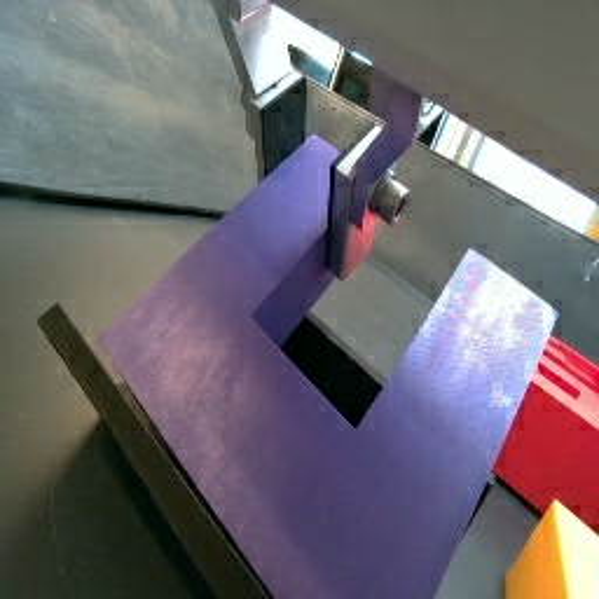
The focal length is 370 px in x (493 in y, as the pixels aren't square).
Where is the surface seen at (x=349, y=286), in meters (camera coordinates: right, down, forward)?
(0.063, -0.010, 0.406)

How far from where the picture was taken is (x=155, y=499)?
0.265 feet

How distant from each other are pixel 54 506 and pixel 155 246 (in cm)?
17.4

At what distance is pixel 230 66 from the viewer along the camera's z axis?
439 millimetres

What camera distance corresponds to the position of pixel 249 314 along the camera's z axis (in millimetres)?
164

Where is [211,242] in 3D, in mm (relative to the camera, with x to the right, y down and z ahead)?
(-41, -22, 184)

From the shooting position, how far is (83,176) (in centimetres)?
25.4

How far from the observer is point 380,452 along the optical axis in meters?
0.14

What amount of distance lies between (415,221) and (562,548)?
444 mm

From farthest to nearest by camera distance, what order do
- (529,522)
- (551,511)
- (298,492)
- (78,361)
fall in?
(529,522) → (551,511) → (298,492) → (78,361)

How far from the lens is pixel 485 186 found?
50.1 cm

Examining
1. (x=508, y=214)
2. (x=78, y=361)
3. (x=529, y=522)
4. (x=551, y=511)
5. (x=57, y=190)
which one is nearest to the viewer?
(x=78, y=361)

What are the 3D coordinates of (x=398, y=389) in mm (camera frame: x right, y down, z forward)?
(43, 28, 148)

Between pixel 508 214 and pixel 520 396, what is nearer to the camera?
pixel 520 396

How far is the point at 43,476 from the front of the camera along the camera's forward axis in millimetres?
109

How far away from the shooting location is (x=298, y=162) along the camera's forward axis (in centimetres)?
21.0

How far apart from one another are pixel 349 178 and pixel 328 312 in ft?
0.54

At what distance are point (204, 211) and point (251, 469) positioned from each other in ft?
0.84

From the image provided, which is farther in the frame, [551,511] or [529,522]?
[529,522]

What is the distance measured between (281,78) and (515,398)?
16.2 centimetres

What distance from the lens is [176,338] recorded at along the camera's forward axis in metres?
0.16

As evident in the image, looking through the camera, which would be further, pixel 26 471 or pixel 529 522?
pixel 529 522
